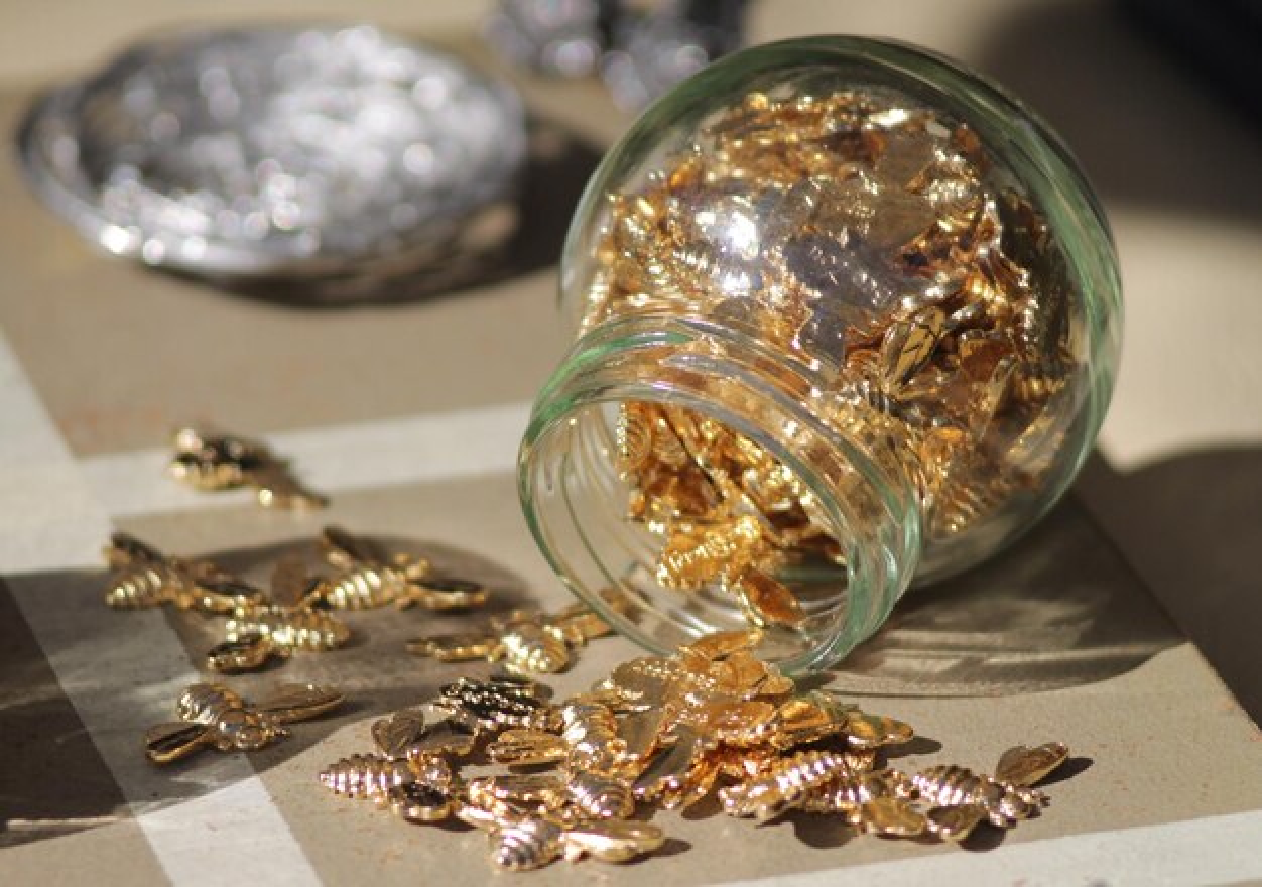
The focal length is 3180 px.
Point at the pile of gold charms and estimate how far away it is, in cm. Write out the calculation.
Position in the image: (666, 758)
Endpoints: (333, 765), (1059, 765)
Size in pixels = 1059 - 333 = 726 px
Real size ~ 7.7 cm
Distance = focal length * real size / size in pixels = 3180 * 7.7 / 726 = 33.7 cm
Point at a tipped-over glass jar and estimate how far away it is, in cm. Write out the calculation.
Position in the image: (817, 345)
Endpoints: (611, 617), (1011, 97)
Size in pixels = sqrt((1011 - 611)**2 + (617 - 97)**2) = 656 px
Real size ~ 7.2 cm
Distance = focal length * real size / size in pixels = 3180 * 7.2 / 656 = 34.9 cm
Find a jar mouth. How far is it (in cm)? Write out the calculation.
Position in the image: (748, 410)
Endpoints: (539, 398), (898, 595)
Size in pixels = sqrt((898 - 539)**2 + (595 - 398)**2) = 409 px
Real size ~ 4.4 cm
Distance = focal length * real size / size in pixels = 3180 * 4.4 / 409 = 34.2 cm
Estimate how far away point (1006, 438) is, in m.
0.354
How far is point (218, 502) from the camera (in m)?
0.387
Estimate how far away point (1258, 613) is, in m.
0.390
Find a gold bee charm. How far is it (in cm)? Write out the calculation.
Position in the image: (521, 640)
Endpoints: (410, 652), (609, 629)
Size in pixels = sqrt((609 - 410)**2 + (652 - 629)**2) = 200 px
Real size ~ 2.3 cm
Distance = focal length * real size / size in pixels = 3180 * 2.3 / 200 = 36.6 cm
